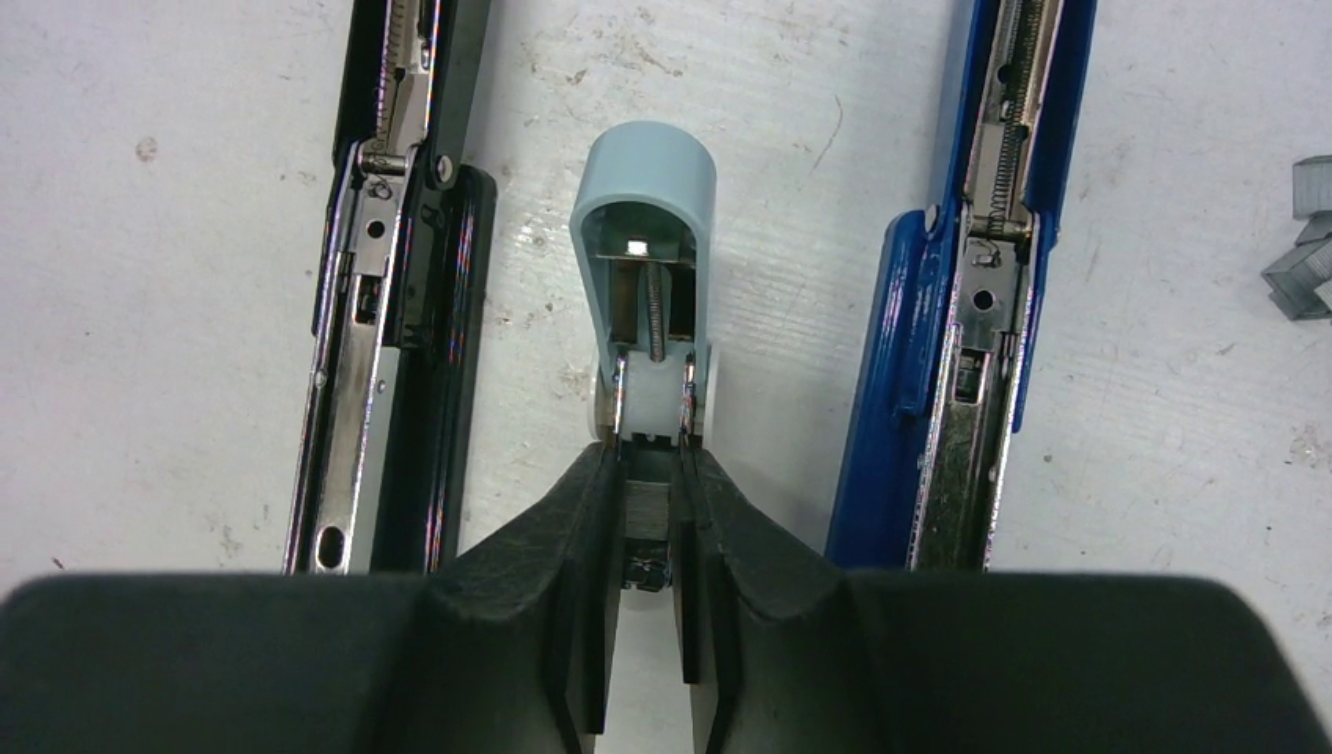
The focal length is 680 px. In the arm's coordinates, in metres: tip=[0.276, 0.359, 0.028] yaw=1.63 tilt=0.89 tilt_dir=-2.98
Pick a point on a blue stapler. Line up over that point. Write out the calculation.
Blue stapler: at (946, 368)
Where the gripper would land: (647, 459)
Error right in the image ≈ 0.061 m
Error up in the image ≈ 0.020 m
Image right, in the arm's axes = (cos(yaw), sin(yaw)) = (cos(1.63), sin(1.63)) = (-0.059, 0.998)
Image up, in the arm's axes = (-sin(yaw), cos(yaw)) = (-0.998, -0.059)
Move = error right × image right + error up × image up = 0.061 × (-0.059, 0.998) + 0.020 × (-0.998, -0.059) = (-0.024, 0.060) m
Goal = tip + move = (0.276, 0.359) + (-0.024, 0.060) = (0.252, 0.419) m
Distance to move = √((-0.024)² + 0.060²) = 0.065 m
Lined up to begin with (within 0.02 m)? 0.065 ≥ 0.02, so no
